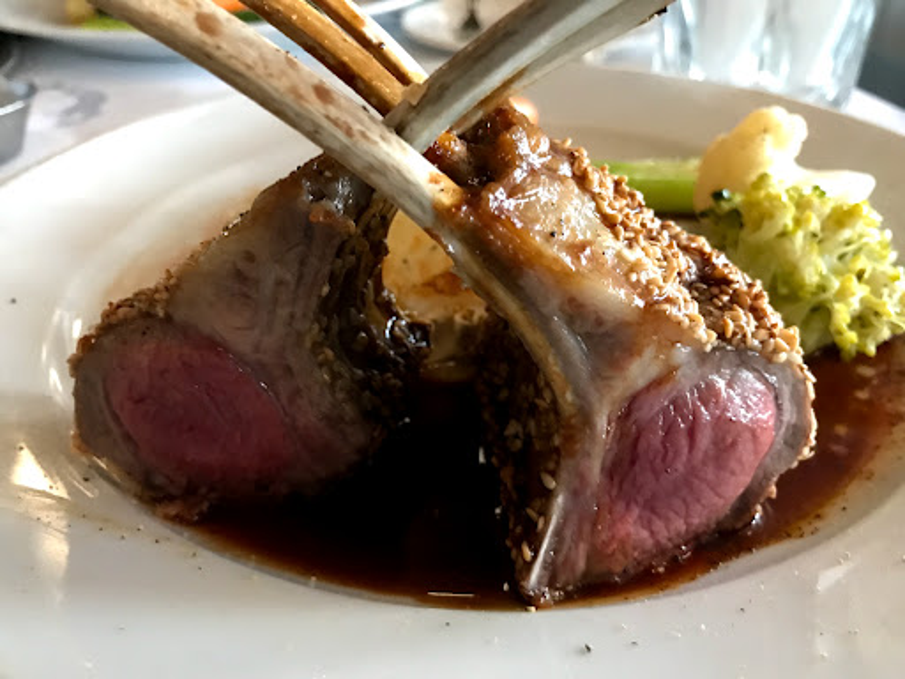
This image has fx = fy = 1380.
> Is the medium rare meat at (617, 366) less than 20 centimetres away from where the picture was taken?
No.
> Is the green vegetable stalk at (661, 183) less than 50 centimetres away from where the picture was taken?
Yes.
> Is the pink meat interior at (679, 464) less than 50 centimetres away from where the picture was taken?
Yes.
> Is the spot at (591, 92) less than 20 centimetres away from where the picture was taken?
No.
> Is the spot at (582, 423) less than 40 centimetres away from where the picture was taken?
Yes.
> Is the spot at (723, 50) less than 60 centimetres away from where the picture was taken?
Yes.
